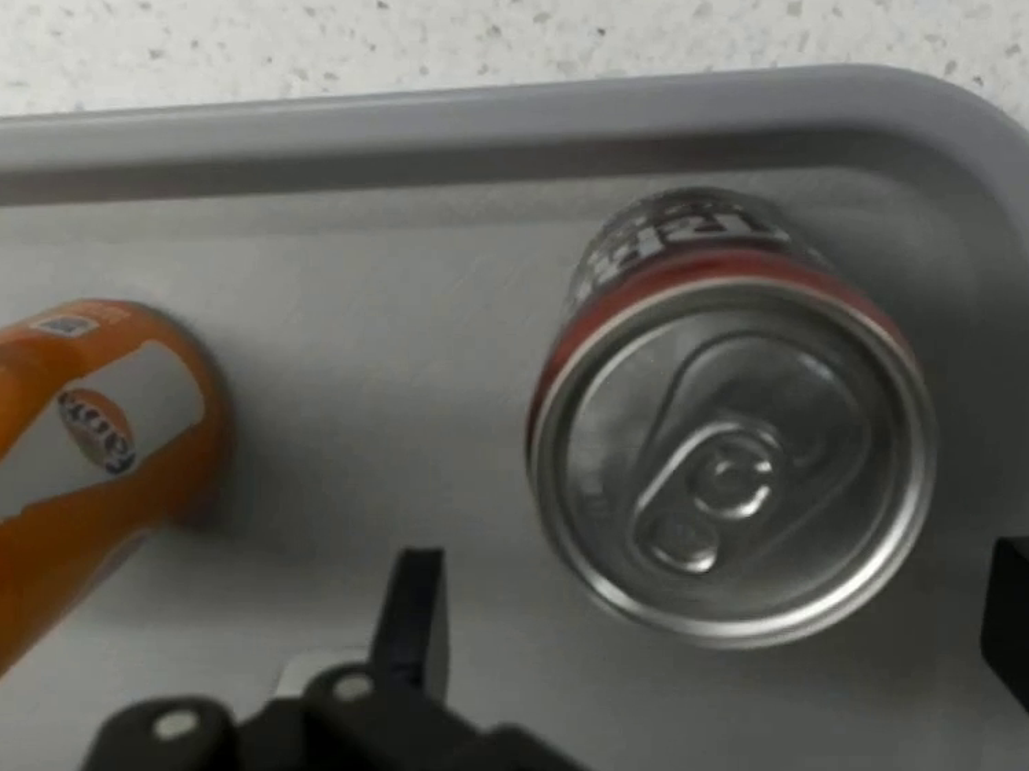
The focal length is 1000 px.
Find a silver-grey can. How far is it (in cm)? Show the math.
Location: (730, 423)
Edge pixels: (548, 360), (932, 488)
Size in the image = √((932 - 548)² + (488 - 360)²) = 405 px
True size ≈ 5.5 cm
Depth = focal length × true size / size in the image = 1000 × 5.5 / 405 = 13.6 cm
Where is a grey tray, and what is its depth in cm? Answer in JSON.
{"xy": [357, 231], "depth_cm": 23.3}
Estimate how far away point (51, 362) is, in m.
0.199
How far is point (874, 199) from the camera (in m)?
0.219
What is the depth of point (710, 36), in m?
0.213
